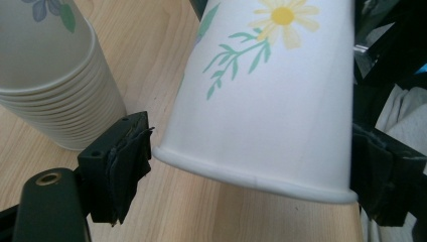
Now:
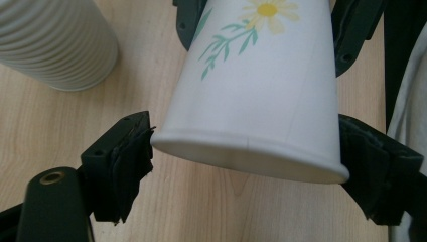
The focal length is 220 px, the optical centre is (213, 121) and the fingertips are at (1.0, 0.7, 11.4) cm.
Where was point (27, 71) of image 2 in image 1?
[41, 126]
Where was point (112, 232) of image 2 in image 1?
out of view
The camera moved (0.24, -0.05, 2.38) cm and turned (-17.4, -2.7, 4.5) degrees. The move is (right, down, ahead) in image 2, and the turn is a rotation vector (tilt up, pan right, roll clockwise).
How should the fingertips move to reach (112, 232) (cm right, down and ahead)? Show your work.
Match in image 1: out of view, so can't triangulate
Depth ≈ 16.4 cm
Right of the camera = (x − centre x) × depth / focal length = (112 − 213) × 16.4 / 220 = -7.5 cm
Down from the camera = (y − centre y) × depth / focal length = (232 − 121) × 16.4 / 220 = 8.3 cm
From the fingertips = (right, down, depth) − fingertips = (-7.5, 8.3, 16.4) − (1.0, 0.7, 11.4) = (-8.5, 7.6, 5.0) cm
Between the fingers? no
